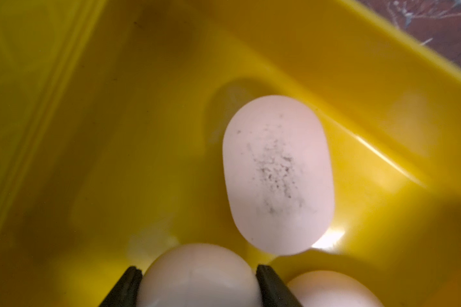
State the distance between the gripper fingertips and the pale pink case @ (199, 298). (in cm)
2.2
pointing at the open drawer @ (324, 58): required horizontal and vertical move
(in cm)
4.2 right and 8.1 up
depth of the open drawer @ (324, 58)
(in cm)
7.3
